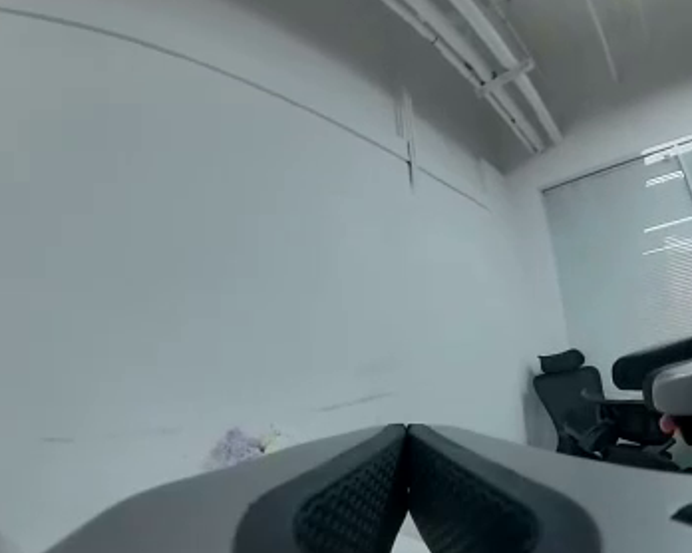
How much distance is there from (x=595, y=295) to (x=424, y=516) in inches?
86.00

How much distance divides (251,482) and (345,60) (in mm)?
1659

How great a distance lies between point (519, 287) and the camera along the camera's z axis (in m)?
1.877

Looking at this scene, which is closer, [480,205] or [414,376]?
[414,376]

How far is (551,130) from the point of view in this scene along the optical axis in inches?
69.79

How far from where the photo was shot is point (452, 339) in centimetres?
128.3

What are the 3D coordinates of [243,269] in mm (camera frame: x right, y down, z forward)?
(-280, -19, 825)

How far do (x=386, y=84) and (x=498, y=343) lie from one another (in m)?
1.588

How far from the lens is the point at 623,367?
0.147m

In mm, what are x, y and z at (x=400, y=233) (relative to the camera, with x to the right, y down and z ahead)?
(228, -183, 1247)

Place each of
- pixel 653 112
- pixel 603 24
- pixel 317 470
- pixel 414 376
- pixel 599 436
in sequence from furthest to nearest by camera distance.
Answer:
pixel 603 24, pixel 653 112, pixel 414 376, pixel 599 436, pixel 317 470

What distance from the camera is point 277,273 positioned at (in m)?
0.882

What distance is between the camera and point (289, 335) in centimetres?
85.8

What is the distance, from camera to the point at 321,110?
113.0cm

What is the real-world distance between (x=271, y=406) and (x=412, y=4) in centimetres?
166.5

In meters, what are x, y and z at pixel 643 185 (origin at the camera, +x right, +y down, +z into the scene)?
(1.956, -0.634, 1.357)

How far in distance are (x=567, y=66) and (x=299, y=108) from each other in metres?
2.512

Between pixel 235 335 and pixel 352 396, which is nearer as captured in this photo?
pixel 235 335

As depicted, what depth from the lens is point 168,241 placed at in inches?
28.33

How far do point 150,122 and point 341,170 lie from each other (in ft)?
2.155

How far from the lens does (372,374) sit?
0.986m

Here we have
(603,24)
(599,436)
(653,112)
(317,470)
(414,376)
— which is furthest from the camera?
(603,24)

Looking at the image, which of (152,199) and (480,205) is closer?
(152,199)
